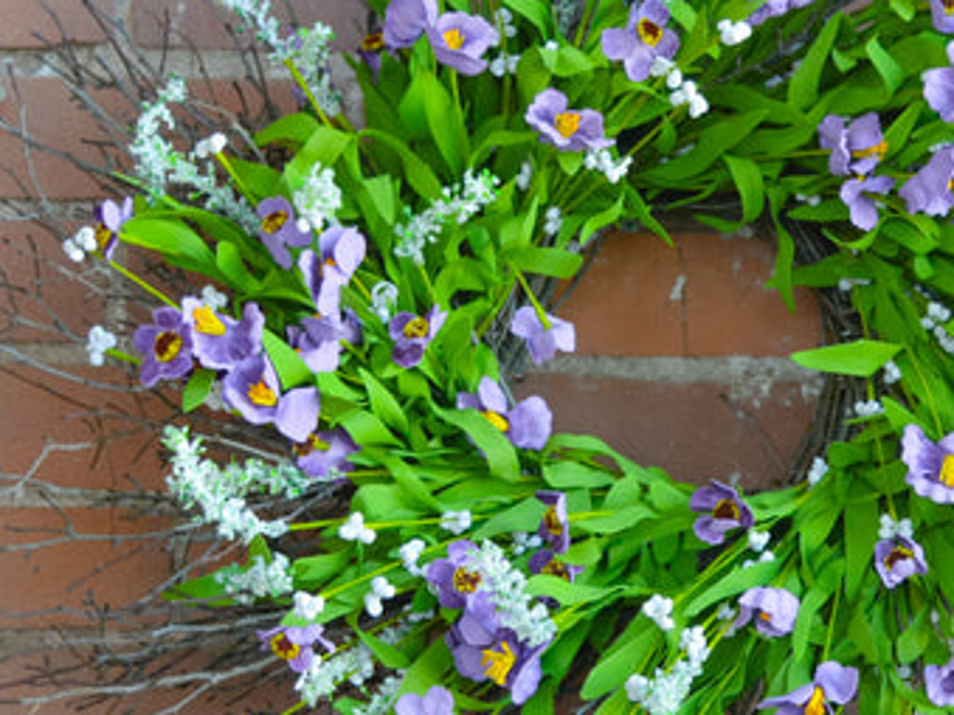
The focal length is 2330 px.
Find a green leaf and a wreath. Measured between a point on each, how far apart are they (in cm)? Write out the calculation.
Green leaf: pixel (848, 358), depth ≈ 107.1 cm
Wreath: pixel (586, 547), depth ≈ 105.4 cm
Offset in the image plane ≈ 14.7 cm
Depth offset = 107.1 − 105.4 = 1.7 cm
Total distance = √(offset in the image plane² + depth offset²) = √(14.7² + 1.7²) = 14.8 cm
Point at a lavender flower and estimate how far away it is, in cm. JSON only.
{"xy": [952, 463], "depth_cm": 103.4}
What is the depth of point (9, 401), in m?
1.216
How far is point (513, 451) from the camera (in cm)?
105.7
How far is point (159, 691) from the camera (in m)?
1.202
